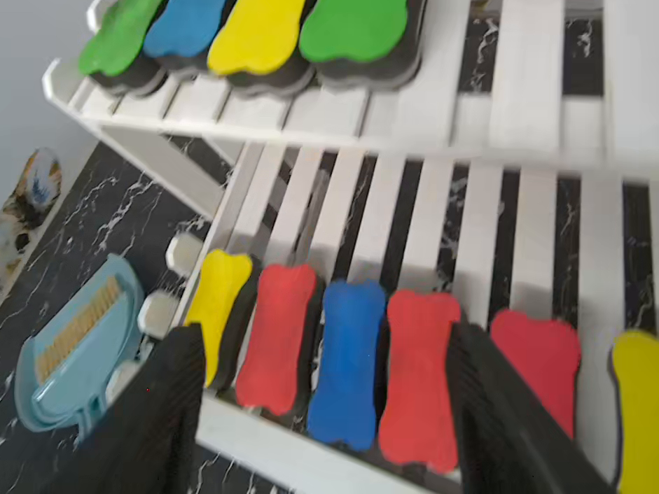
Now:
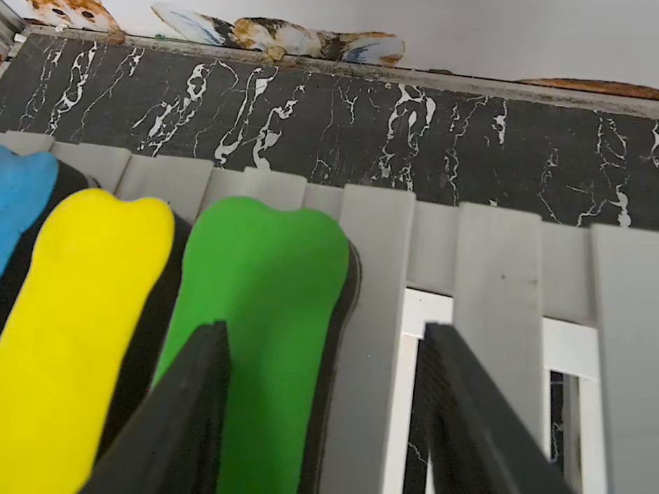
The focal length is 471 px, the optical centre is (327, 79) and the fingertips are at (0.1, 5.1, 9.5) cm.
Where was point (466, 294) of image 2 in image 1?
out of view
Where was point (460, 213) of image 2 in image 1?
out of view
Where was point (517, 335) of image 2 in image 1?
out of view
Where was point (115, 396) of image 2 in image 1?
[305, 2]
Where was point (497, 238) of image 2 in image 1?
out of view
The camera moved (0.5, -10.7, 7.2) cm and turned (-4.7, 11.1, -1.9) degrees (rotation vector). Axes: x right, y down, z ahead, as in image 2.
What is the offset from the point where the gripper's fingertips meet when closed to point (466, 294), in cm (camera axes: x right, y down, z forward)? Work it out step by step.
Match in image 1: out of view, so can't triangulate
Depth by eye ≈ 11.5 cm
Right of the camera ≈ 3.4 cm
Down from the camera ≈ 4.9 cm
From the fingertips = (right, down, depth) - fingertips = (3.4, 4.9, 11.5) - (0.1, 5.1, 9.5) = (3.3, -0.2, 2.0) cm
If I closed now, would that point be between the fingertips? no
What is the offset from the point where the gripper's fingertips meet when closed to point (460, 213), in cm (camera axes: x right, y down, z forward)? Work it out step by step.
Match in image 1: out of view, so can't triangulate
Depth by eye ≈ 12.6 cm
Right of the camera ≈ 3.6 cm
Down from the camera ≈ 3.3 cm
From the fingertips = (right, down, depth) - fingertips = (3.6, 3.3, 12.6) - (0.1, 5.1, 9.5) = (3.5, -1.8, 3.1) cm
If I closed now, would that point be between the fingertips? no
